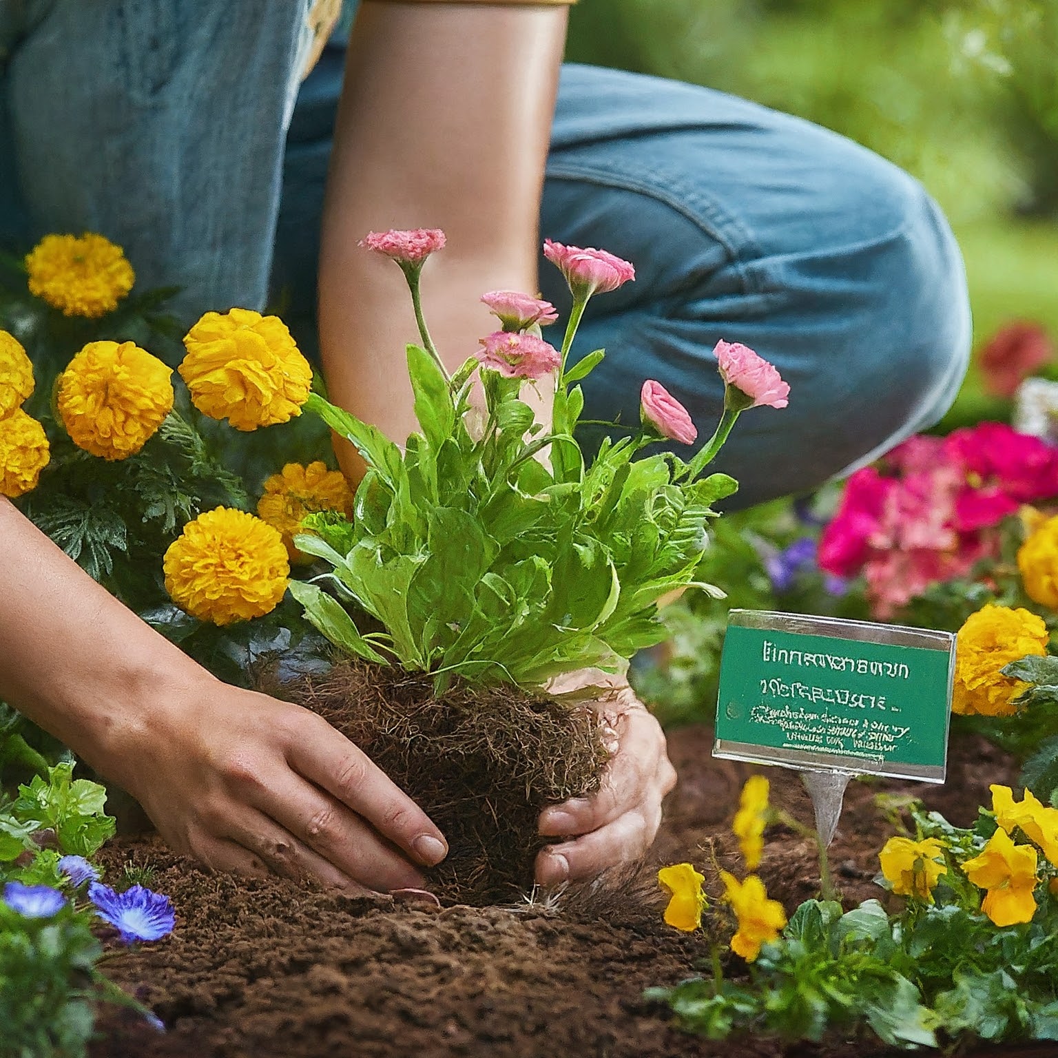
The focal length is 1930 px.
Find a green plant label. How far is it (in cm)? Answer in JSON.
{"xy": [836, 694], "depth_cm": 103.8}
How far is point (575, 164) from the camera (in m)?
1.391
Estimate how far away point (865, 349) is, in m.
1.397
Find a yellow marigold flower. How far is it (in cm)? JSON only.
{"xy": [246, 369], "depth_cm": 107.6}
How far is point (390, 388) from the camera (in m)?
1.163
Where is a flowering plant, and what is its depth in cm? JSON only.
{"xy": [511, 508], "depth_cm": 102.0}
